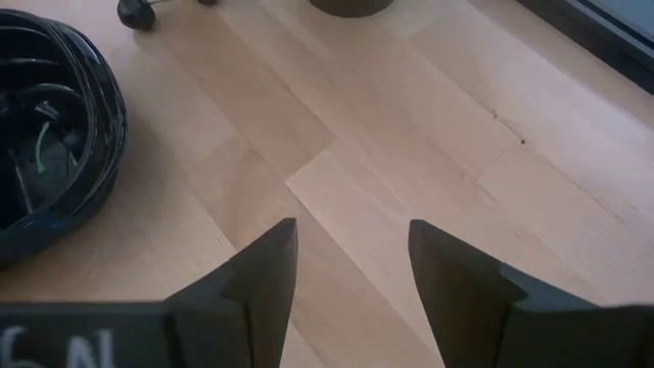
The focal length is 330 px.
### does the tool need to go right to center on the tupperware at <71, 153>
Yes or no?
no

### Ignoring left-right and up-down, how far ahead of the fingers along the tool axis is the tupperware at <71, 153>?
11.0 centimeters

